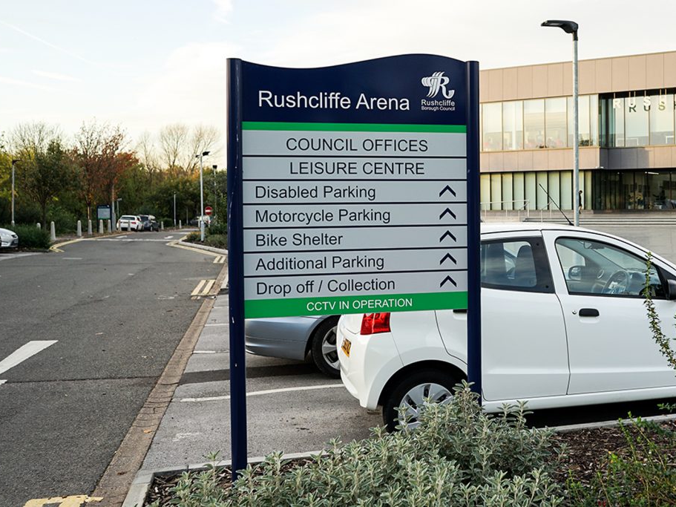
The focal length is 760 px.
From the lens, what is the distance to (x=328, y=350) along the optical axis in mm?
8384

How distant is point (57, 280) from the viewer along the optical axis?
20280mm

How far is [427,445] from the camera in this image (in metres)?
3.62

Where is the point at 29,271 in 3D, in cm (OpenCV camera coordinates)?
(-941, 54, 2335)

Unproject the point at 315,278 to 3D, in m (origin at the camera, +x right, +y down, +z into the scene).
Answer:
(-0.13, 0.14, 4.36)

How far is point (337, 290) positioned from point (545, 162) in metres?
54.8

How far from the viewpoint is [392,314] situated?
5.78 meters

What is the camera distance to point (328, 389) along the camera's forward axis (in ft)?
26.0

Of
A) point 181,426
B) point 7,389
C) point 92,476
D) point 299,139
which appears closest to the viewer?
point 299,139

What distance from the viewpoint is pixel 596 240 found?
6.29 m

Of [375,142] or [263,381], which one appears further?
[263,381]

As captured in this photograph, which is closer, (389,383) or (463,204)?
(463,204)

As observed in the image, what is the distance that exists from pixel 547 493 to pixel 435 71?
2.56m

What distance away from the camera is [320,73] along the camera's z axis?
4.37m

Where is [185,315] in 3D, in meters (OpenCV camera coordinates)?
(-2.84, 1.15, 14.27)

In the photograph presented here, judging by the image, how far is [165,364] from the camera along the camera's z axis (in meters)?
9.55

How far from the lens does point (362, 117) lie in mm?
4444

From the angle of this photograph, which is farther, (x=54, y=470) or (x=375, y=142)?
(x=54, y=470)

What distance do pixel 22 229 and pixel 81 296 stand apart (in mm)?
20416

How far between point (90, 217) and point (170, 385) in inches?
2210

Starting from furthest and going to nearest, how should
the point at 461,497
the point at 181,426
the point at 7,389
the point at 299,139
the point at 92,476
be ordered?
the point at 7,389 → the point at 181,426 → the point at 92,476 → the point at 299,139 → the point at 461,497

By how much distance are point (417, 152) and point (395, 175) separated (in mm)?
200

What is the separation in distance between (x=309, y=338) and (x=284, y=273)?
4.16 metres
